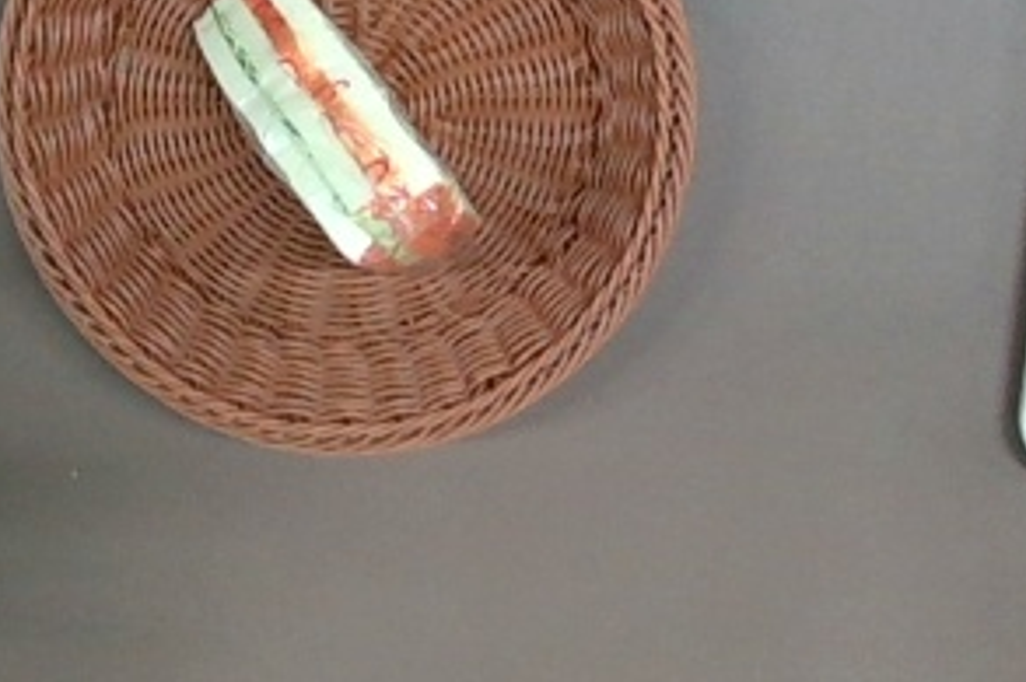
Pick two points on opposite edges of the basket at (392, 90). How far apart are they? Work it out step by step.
Real size ≈ 29.0 cm
Edge pixels: (5, 187), (681, 19)
Apparent size = √((681 - 5)² + (187 - 19)²) = 697 px
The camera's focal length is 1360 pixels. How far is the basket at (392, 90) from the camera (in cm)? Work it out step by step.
Depth = focal length × real size / apparent size = 1360 × 29.0 / 697 = 56.6 cm
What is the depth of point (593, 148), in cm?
60.3
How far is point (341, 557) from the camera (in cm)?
66.3
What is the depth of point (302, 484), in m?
0.655
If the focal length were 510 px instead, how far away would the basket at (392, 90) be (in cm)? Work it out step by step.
Depth = focal length × real size / apparent size = 510 × 29.0 / 697 = 21.2 cm
